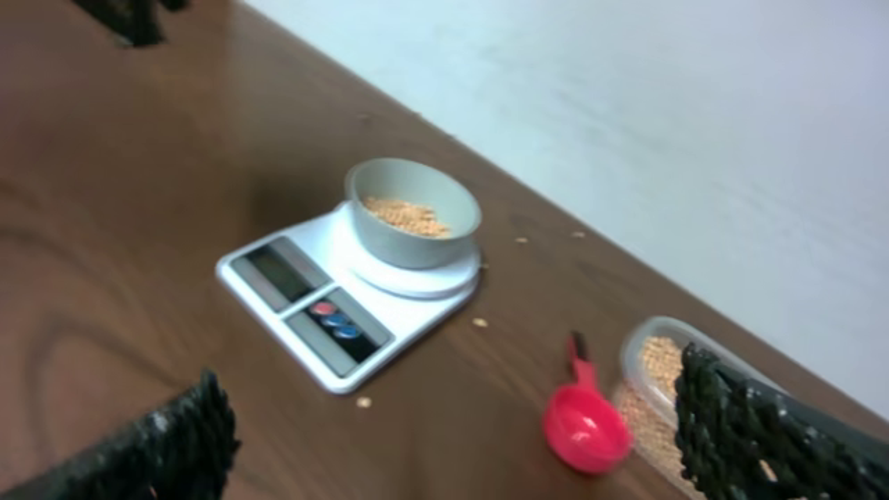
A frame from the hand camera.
Tell me if the tool tip is pointed at the bowl at pixel [411, 210] with no more than 40 mm of miss. (yes/no)
no
how far in front of the tool tip is the bowl at pixel [411, 210], along the approach
In mm, please.
about 346 mm
how far till the fingertips are even with the scale at pixel [320, 302]
In mm, please.
about 235 mm
